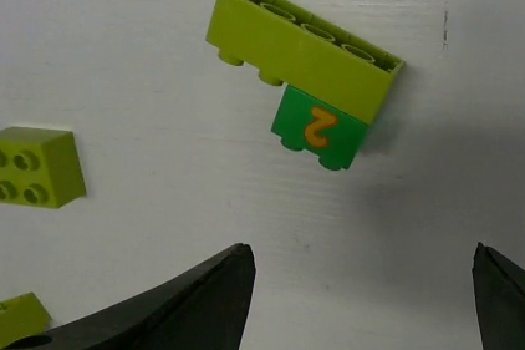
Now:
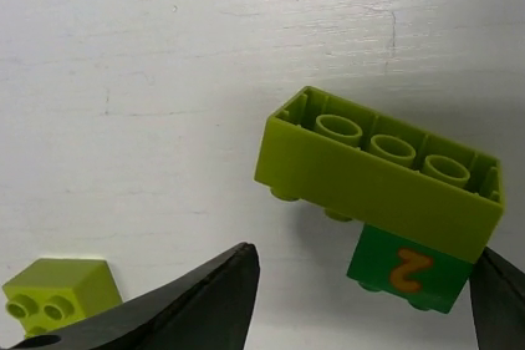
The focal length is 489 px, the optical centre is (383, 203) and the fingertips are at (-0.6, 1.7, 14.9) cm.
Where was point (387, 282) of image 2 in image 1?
[302, 137]
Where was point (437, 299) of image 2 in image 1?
[340, 155]
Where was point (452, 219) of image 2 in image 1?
[352, 82]
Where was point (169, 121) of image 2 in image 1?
[141, 6]
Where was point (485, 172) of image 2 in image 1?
[387, 63]
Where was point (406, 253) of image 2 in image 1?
[317, 111]
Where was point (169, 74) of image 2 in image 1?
out of view
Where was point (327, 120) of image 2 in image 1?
[269, 7]
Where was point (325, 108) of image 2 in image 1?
[270, 2]
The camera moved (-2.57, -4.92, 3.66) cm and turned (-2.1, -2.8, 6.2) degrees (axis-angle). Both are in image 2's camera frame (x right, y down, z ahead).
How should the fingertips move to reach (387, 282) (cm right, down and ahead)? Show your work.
Same point in image 1: (302, 137)
Lens distortion: small
Without the rotation = (302, 137) rotated by (2.1, 2.8, -6.2) degrees = (318, 127)
Disparity in y = 127 − 282 = -155 px
Pixels from centre = 127 − 203 = -76 px
Depth = (focal length × move down − pixels from centre × move ahead) / disparity = (489 × (-4.92) − (-76) × 3.66) / (-155) = (-2405.88 − (-278.16)) / (-155) = -2127.72 / (-155) = 13.7 cm
Right of the camera = (x − centre x) × depth / focal length = (387 − 383) × 13.7 / 489 = 0.1 cm
Down from the camera = (y − centre y) × depth / focal length = (282 − 203) × 13.7 / 489 = 2.2 cm
From the fingertips = (right, down, depth) − fingertips = (0.1, 2.2, 13.7) − (-0.6, 1.7, 14.9) = (0.7, 0.5, -1.2) cm
If I closed now, would that point be between the fingertips? yes
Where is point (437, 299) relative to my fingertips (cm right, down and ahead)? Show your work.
Same point in image 1: (340, 155)
Lens distortion: small
Without the rotation = (340, 155) rotated by (2.1, 2.8, -6.2) degrees = (358, 141)
Disparity in y = 141 − 299 = -158 px
Pixels from centre = 141 − 203 = -62 px
Depth = (focal length × move down − pixels from centre × move ahead) / disparity = (489 × (-4.92) − (-62) × 3.66) / (-158) = (-2405.88 − (-226.92)) / (-158) = -2178.96 / (-158) = 13.8 cm
Right of the camera = (x − centre x) × depth / focal length = (437 − 383) × 13.8 / 489 = 1.5 cm
Down from the camera = (y − centre y) × depth / focal length = (299 − 203) × 13.8 / 489 = 2.7 cm
From the fingertips = (right, down, depth) − fingertips = (1.5, 2.7, 13.8) − (-0.6, 1.7, 14.9) = (2.1, 1.0, -1.1) cm
If I closed now, would that point be between the fingertips? maybe
